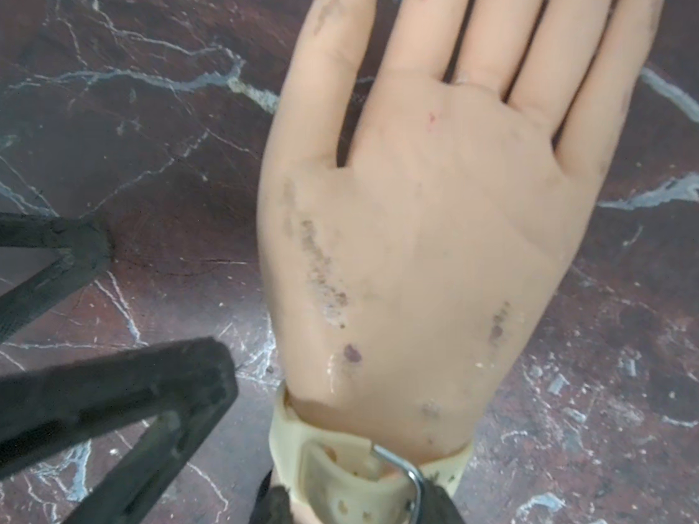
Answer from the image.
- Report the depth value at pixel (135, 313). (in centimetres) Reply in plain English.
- Seen from the camera, pixel (135, 313) lies at a depth of 16.7 centimetres.
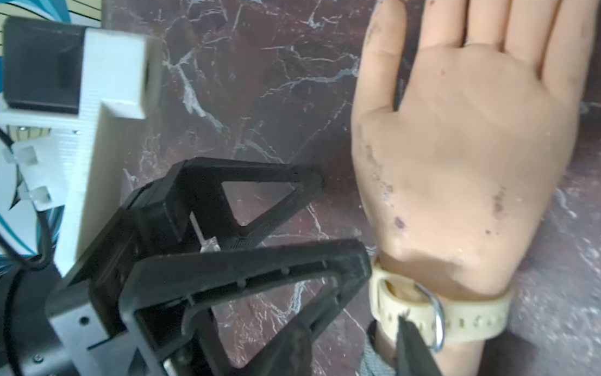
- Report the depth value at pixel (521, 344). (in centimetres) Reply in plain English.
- Seen from the camera, pixel (521, 344) lies at a depth of 16.6 centimetres.
